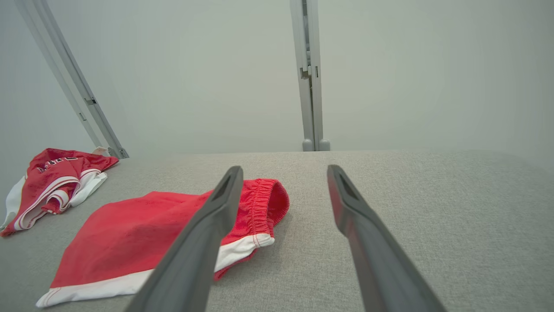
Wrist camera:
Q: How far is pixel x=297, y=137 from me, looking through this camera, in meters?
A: 0.852 meters
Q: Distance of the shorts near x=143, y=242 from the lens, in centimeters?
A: 25.6 centimeters
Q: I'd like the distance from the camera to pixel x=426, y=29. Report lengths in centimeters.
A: 57.4 centimeters
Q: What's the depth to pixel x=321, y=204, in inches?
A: 12.7 inches
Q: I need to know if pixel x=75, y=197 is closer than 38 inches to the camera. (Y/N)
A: Y
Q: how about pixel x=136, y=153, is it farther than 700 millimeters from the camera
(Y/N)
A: Y
